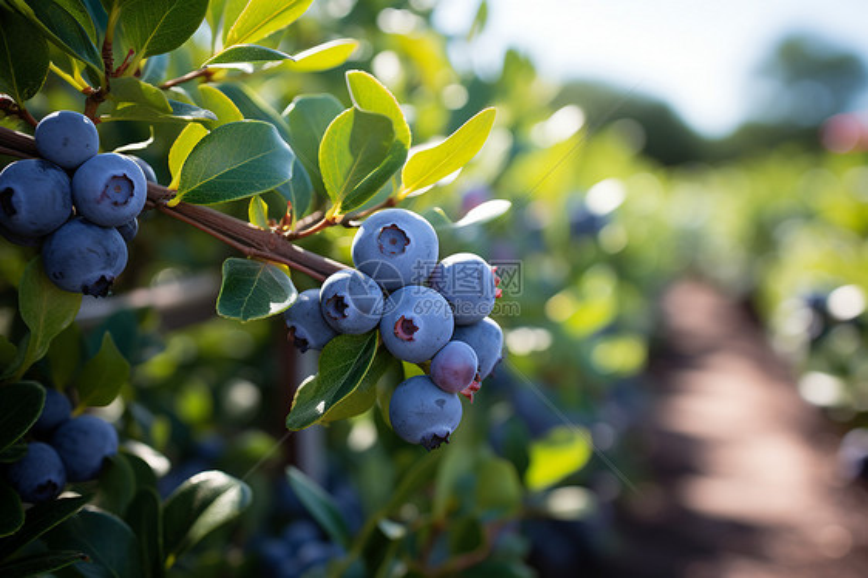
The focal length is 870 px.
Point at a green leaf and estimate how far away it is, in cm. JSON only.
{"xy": [235, 164], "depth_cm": 16.3}
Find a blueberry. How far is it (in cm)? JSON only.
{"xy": [396, 248], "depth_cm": 15.9}
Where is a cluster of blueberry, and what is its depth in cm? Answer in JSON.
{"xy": [411, 317], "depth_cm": 15.3}
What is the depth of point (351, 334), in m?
0.161
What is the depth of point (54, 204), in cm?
14.9
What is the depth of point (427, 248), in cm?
16.1
